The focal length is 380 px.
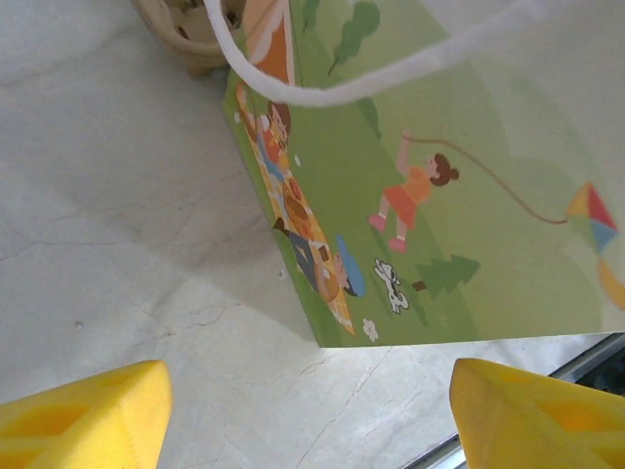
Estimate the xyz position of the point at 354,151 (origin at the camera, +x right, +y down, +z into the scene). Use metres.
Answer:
(0.022, -0.038, 0.172)

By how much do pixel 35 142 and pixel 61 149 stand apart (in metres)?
0.016

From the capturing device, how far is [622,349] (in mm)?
374

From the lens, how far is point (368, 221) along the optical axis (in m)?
0.182

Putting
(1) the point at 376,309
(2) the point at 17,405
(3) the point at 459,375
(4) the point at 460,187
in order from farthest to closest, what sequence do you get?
(1) the point at 376,309 > (4) the point at 460,187 > (3) the point at 459,375 > (2) the point at 17,405

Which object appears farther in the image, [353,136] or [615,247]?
[353,136]

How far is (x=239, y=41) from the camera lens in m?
0.242

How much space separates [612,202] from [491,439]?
0.207ft

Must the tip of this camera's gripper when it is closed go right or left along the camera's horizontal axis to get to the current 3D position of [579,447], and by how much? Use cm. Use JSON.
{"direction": "right", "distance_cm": 3.9}

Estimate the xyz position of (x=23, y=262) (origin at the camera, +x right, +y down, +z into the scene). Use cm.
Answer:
(-17.8, 1.7, 23.9)

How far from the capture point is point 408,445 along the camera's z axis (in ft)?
0.930

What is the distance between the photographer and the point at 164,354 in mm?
250

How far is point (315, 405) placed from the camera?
271mm

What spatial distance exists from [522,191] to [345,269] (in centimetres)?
11.9

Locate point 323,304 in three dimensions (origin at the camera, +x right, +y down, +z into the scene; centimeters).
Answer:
(1.1, 4.7, 26.2)

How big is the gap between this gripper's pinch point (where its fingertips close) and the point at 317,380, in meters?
0.196

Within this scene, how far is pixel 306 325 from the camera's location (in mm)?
285

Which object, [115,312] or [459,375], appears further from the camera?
[115,312]

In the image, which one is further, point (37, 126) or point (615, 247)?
point (37, 126)

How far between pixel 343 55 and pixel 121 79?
0.216m

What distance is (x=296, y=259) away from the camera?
279 millimetres

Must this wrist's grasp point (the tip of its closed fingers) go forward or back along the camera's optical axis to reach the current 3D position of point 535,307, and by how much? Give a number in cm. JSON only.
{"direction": "forward", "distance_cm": 2.5}

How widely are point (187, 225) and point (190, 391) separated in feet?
0.372

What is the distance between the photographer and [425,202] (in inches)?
5.70

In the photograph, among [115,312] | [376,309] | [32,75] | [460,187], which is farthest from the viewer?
[32,75]

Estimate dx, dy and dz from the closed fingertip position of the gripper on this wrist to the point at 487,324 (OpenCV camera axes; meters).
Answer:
(0.065, -0.003, 0.045)

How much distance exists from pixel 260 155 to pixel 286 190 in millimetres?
38
